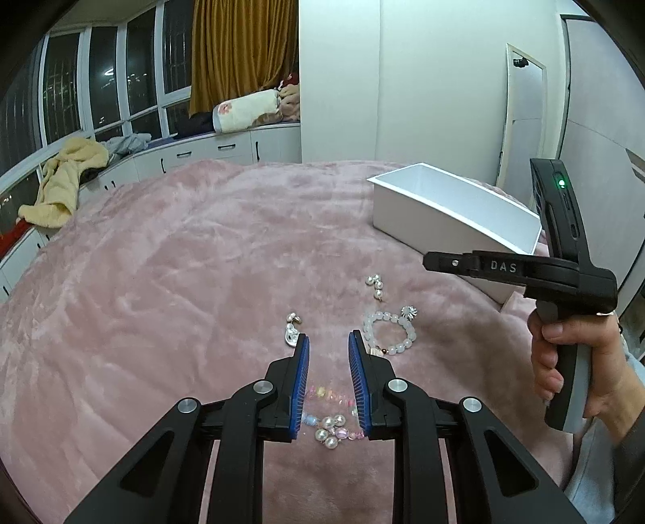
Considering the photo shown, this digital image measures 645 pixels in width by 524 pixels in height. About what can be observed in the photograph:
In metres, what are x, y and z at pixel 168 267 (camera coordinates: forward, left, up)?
(0.329, 0.242, 0.016)

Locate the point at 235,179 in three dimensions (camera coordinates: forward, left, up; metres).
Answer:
(0.609, 0.244, 0.269)

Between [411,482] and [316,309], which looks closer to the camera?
[411,482]

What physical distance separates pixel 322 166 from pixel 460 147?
3.312ft

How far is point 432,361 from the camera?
24.4cm

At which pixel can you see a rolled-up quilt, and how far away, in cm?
(246, 109), 122.2 cm

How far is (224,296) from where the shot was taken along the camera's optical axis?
30.8 cm

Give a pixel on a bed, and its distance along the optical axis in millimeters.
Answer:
[202,250], 367 millimeters

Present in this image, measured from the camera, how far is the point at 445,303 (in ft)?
0.99

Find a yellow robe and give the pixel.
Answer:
(65, 177)

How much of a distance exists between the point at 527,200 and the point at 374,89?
4.187ft

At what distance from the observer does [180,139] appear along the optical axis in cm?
140.0

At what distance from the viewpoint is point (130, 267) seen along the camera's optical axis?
0.32 meters

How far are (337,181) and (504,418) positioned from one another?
0.58 metres

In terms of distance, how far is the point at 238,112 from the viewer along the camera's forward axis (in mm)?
1228

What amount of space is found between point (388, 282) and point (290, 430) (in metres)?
0.30

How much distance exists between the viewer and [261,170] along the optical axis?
682mm

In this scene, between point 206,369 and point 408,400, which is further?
point 206,369

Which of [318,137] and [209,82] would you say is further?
[209,82]

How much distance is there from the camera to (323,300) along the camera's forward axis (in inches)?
12.41
